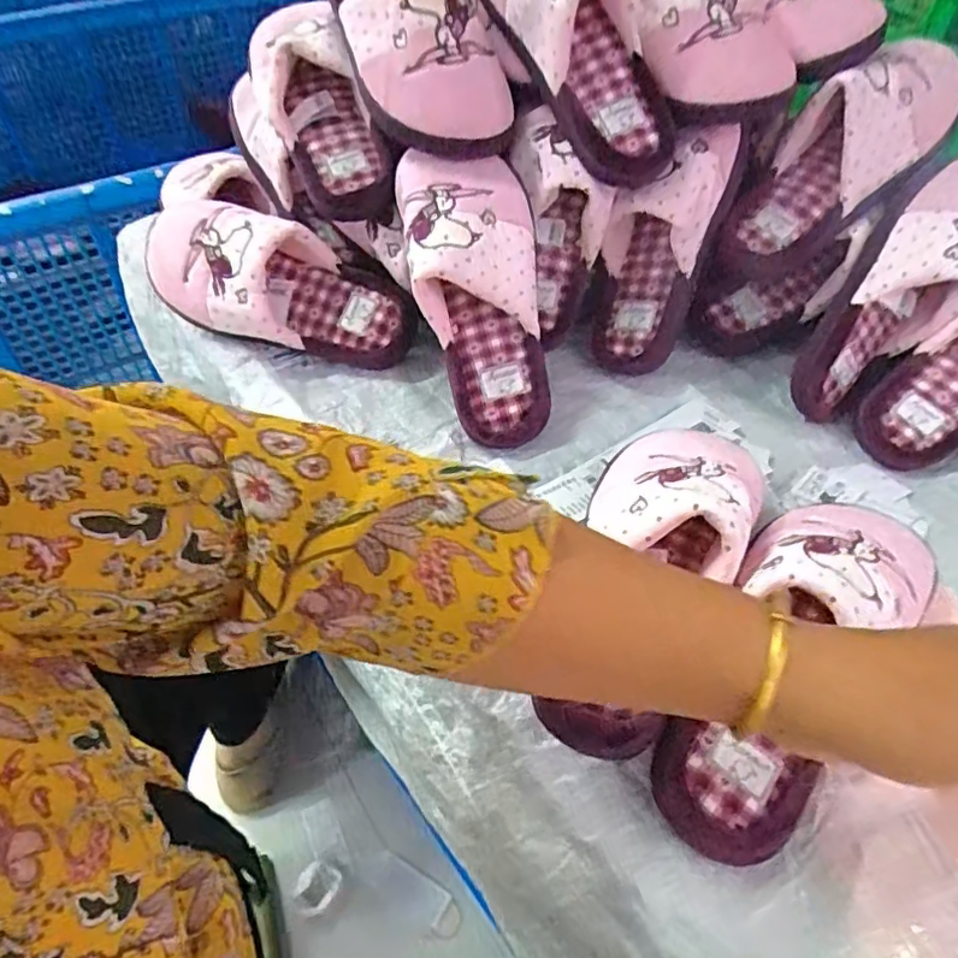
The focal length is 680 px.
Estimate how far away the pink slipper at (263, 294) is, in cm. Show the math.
Opposite edges: (144, 251), (414, 319)
Physical size across the view ≈ 23.2 cm
Size in pixels = sqrt((414 - 144)^2 + (319 - 251)^2) = 278 px
Distance = focal length * physical size / size in pixels = 680 * 23.2 / 278 = 56.7 cm
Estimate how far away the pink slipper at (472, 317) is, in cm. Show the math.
Opposite edges: (455, 159), (500, 449)
Physical size across the view ≈ 22.9 cm
Size in pixels = sqrt((500 - 455)^2 + (449 - 159)^2) = 293 px
Distance = focal length * physical size / size in pixels = 680 * 22.9 / 293 = 53.1 cm
